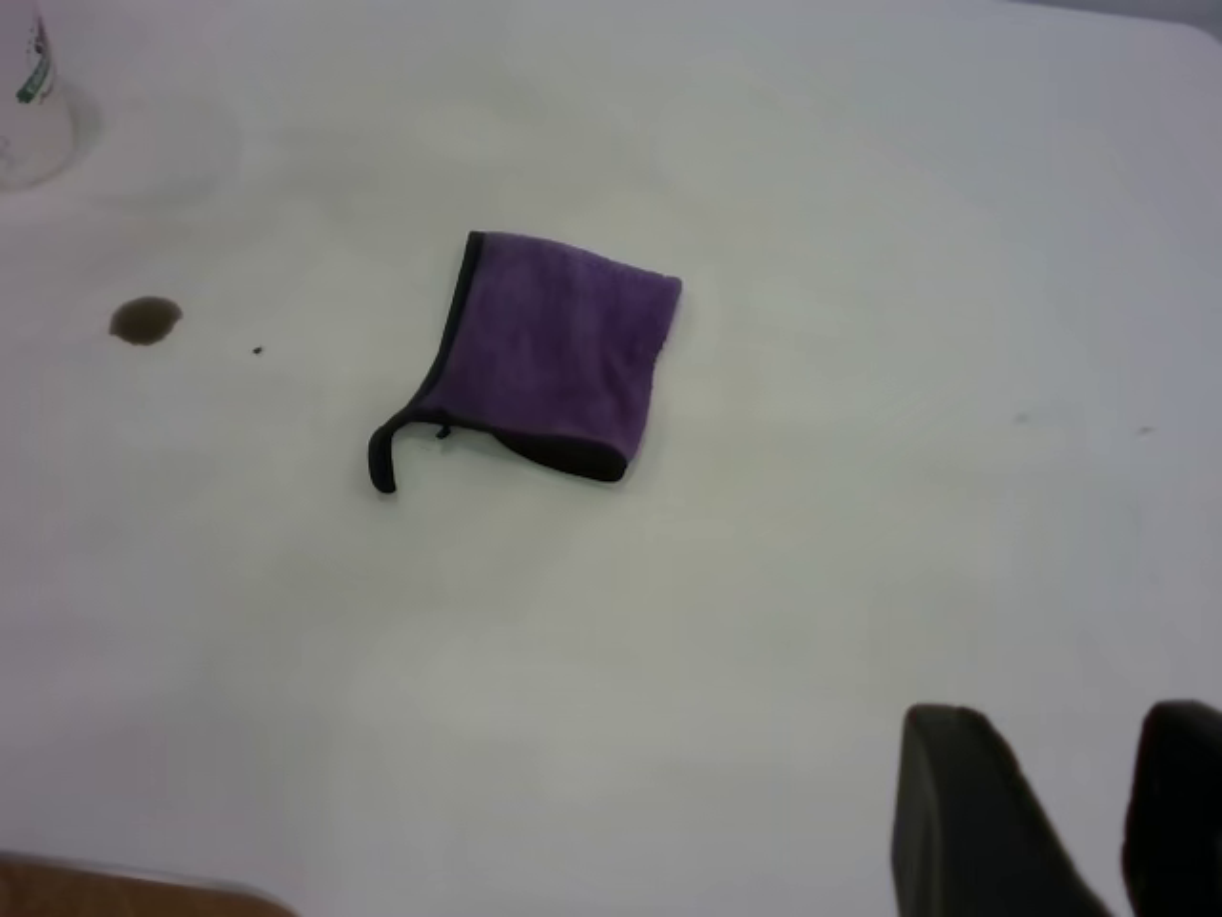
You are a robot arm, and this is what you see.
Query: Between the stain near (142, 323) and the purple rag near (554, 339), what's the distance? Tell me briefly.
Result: Approximately 8.0 inches.
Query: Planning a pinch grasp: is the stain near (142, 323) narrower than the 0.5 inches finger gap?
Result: no
